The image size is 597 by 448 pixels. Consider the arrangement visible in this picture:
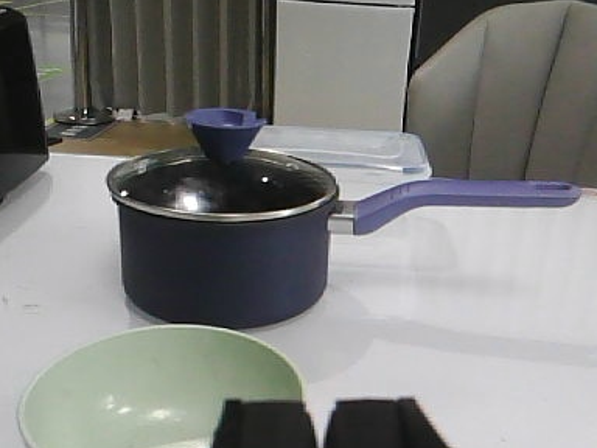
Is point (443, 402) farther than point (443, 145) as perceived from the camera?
No

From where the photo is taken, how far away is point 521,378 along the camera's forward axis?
1.648 feet

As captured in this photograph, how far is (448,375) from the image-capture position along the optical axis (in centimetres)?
50.3

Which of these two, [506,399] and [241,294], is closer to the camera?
[506,399]

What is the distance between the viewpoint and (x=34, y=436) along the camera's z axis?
0.361 metres

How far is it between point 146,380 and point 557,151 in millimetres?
1252

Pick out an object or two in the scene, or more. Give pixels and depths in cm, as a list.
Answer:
- green bowl (132, 416): 44.2 cm

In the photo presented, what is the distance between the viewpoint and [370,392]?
48.1cm

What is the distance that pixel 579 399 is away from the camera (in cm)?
48.3

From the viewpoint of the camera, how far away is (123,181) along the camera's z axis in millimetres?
578

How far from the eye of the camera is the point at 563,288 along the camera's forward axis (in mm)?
640

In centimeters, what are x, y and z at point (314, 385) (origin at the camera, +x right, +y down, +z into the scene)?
(1.0, 10.3, 48.6)

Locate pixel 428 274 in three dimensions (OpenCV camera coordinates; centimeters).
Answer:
(11.1, 4.3, 65.3)

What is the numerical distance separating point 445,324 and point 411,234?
18.5 cm

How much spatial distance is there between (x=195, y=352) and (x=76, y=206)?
38.4 cm

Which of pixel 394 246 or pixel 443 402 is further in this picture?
pixel 394 246

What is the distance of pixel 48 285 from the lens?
60.4cm

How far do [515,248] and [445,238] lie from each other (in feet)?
0.214
